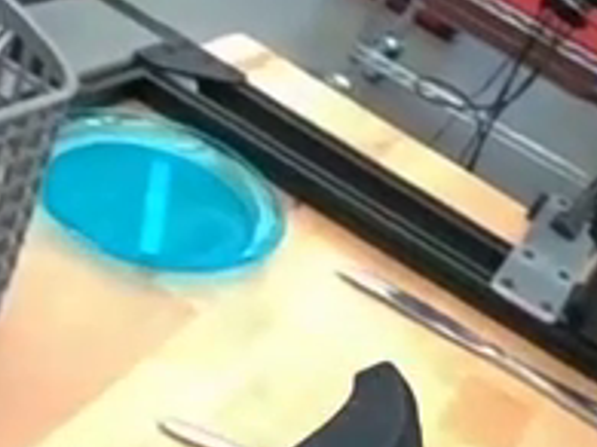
### Which has the lower depth value, the spot at pixel 420,41 or the spot at pixel 166,139?
spot at pixel 166,139

### Say the depth of the spot at pixel 197,120. In inches, please.
27.9

### If I'm looking through this camera, how far away is the spot at pixel 485,22? In inches, please.
93.9

### What depth would a depth sensor at the camera report for the spot at pixel 1,185? In inches, please.
17.6

### How far from the camera would you say the spot at pixel 375,408 is? In inches, please.
3.8

### How far off is the spot at pixel 430,338 from whoever took this picture? In inches, please.
24.3

